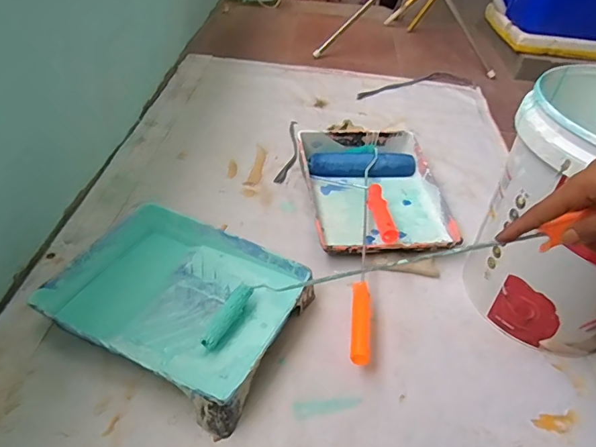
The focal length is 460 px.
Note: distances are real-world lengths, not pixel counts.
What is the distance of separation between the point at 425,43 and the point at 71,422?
1.534m

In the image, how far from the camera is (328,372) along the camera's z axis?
2.186 ft

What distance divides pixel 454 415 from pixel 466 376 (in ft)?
0.241

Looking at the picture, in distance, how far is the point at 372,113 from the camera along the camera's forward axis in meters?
1.242

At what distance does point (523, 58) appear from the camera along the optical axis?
4.691 ft

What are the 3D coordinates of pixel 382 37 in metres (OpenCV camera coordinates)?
(0.292, -0.639, 1.600)

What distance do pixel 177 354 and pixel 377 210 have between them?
42.8 centimetres

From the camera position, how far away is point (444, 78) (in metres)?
1.412

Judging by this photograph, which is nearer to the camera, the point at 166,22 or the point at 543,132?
the point at 543,132

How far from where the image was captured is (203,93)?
125.3 centimetres

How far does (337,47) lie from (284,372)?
1181mm

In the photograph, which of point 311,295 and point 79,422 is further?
point 311,295

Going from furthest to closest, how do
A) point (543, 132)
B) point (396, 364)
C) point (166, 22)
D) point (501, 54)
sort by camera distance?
1. point (501, 54)
2. point (166, 22)
3. point (396, 364)
4. point (543, 132)

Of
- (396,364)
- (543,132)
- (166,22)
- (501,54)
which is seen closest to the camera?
(543,132)

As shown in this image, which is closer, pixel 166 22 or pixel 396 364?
pixel 396 364

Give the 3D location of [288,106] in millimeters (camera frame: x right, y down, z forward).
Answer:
(-26, -312, 1232)

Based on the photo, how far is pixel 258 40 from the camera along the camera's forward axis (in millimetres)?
1504

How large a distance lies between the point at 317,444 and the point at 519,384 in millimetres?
322

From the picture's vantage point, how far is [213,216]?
910 millimetres

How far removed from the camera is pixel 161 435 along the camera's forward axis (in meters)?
0.589

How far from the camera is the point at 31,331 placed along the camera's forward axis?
67.1 centimetres

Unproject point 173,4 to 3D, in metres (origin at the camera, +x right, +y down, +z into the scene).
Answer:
(-0.353, -0.621, 1.308)

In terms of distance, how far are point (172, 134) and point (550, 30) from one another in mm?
1146
